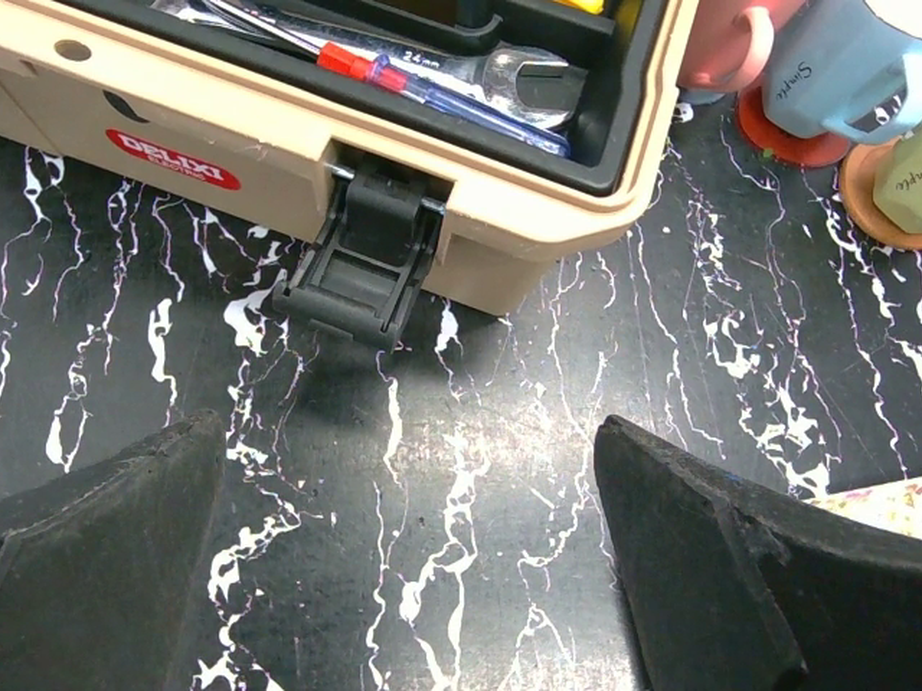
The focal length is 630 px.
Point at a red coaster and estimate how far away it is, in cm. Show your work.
Pixel: (817, 151)
Edge pixels: (737, 104), (833, 162)
Apparent size = sqrt((833 - 737)^2 + (162 - 104)^2) = 112 px
Real size: about 8.0 cm
Distance = focal length * real size / apparent size = 630 * 8.0 / 112 = 45.0 cm
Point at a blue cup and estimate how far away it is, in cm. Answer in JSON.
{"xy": [859, 51], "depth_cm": 36.1}
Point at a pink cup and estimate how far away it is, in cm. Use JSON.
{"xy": [741, 42], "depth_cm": 36.7}
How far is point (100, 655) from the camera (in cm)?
9.0
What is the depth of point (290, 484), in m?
0.364
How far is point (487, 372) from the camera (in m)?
0.390
